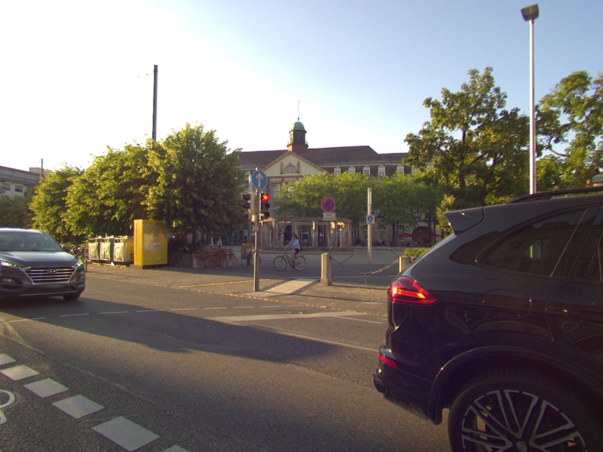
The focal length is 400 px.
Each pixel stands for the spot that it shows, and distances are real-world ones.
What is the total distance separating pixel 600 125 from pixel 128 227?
25.7m

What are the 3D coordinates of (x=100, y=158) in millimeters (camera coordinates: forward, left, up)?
(26046, 13695, 4459)

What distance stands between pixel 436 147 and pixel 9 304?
15.0 m

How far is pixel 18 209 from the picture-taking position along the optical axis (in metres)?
52.0

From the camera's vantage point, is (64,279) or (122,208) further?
(122,208)

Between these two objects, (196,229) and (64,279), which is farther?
(196,229)

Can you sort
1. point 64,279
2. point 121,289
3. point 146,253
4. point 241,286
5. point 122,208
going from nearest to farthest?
point 64,279 → point 121,289 → point 241,286 → point 146,253 → point 122,208

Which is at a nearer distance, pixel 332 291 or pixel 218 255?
pixel 332 291

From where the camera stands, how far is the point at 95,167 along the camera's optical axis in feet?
78.3

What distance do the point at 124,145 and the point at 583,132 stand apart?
25041 millimetres

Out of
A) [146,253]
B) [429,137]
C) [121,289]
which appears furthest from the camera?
[146,253]

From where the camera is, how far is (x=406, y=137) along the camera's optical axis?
16.8m

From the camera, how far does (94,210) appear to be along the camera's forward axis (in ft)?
81.7

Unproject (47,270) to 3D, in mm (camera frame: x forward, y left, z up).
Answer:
(8444, 5644, -973)

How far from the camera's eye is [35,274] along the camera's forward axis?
8.29 metres

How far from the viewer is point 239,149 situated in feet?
68.9

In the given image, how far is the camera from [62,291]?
8538 millimetres

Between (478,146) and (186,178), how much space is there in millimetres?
13123

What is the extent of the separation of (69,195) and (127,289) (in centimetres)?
1751

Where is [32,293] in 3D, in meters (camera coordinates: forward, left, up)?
(8.06, 5.72, -1.39)

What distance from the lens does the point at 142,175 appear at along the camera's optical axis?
20771 millimetres

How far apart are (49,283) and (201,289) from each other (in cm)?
528

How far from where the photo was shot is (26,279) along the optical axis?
26.6ft
